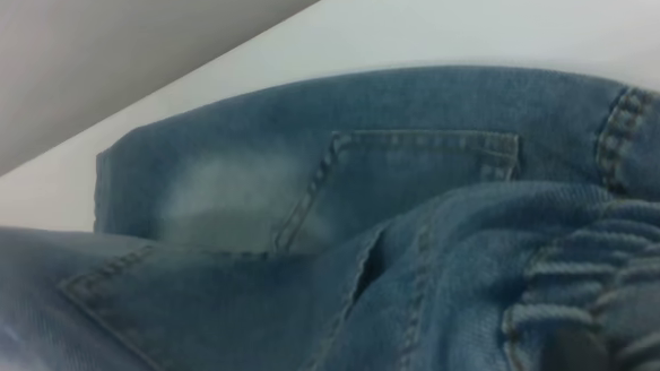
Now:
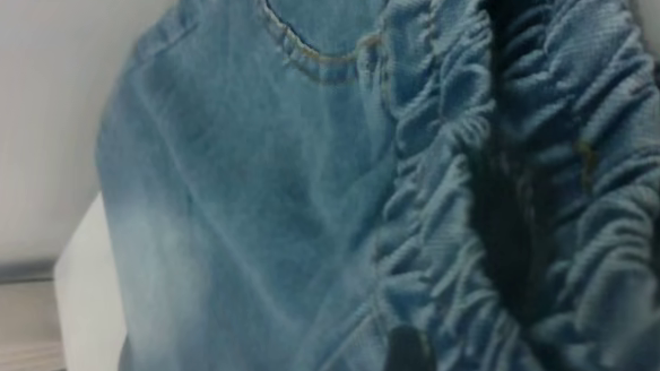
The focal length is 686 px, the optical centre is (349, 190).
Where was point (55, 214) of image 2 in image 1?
out of view
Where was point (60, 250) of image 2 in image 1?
out of view
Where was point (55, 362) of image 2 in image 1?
out of view
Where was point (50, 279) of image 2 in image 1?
out of view
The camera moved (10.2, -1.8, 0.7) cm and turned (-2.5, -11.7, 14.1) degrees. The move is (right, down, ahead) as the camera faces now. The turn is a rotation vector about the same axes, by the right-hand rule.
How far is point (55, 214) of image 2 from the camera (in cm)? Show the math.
Match in image 1: out of view, so can't triangulate
Estimated depth ≈ 91.7 cm
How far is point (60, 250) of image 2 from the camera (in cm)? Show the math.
Match in image 1: out of view, so can't triangulate
Estimated depth ≈ 107.1 cm
